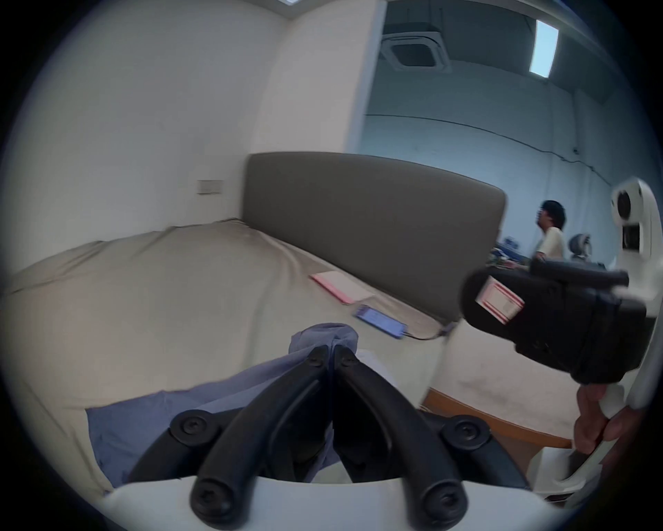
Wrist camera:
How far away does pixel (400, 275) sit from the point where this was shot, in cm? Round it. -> 69 centimeters
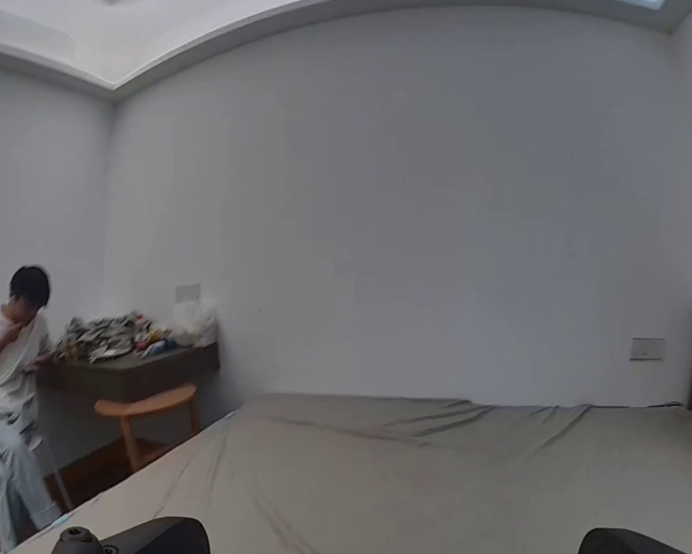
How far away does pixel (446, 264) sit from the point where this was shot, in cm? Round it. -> 142 centimeters
